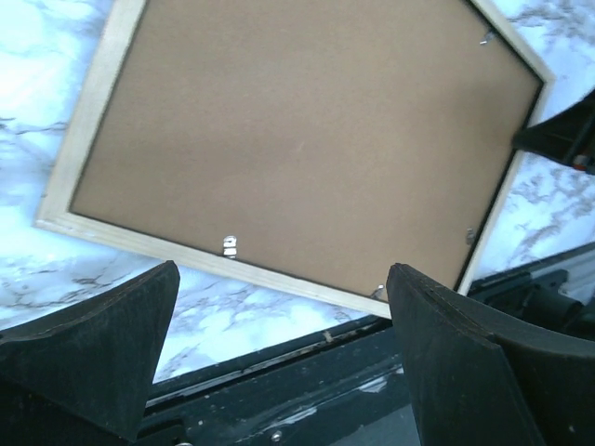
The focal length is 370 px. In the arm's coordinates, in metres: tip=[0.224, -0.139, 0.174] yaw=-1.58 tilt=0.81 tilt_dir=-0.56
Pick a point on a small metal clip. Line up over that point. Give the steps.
Small metal clip: at (230, 242)
Going straight down, the gripper lands at: (194, 214)
Error right in the image ≈ 0.028 m
Error up in the image ≈ -0.026 m
Image right, in the arm's axes = (cos(yaw), sin(yaw)) = (cos(-1.58), sin(-1.58)) = (-0.009, -1.000)
Image up, in the arm's axes = (-sin(yaw), cos(yaw)) = (1.000, -0.009)
Move = error right * image right + error up * image up = 0.028 * (-0.009, -1.000) + (-0.026) * (1.000, -0.009) = (-0.026, -0.028) m
Goal = tip + move = (0.224, -0.139) + (-0.026, -0.028) = (0.198, -0.167) m
Distance to move = sqrt((-0.026)^2 + (-0.028)^2) = 0.038 m
Lined up already (within 0.02 m)? 0.038 >= 0.02, so no
